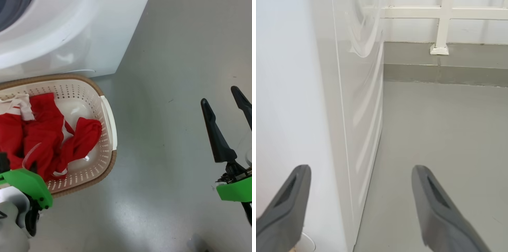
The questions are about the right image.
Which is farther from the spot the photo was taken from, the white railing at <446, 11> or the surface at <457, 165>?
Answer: The white railing at <446, 11> sits farther back.
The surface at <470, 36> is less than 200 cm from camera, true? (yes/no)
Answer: Yes
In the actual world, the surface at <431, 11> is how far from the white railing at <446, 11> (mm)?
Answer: approx 58 mm
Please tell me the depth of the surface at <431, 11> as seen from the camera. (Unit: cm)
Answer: I'd estimate 107.8 cm.
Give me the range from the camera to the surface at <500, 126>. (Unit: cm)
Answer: Maybe 85.4 cm.
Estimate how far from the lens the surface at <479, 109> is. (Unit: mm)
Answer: The camera is 937 mm from the surface at <479, 109>.
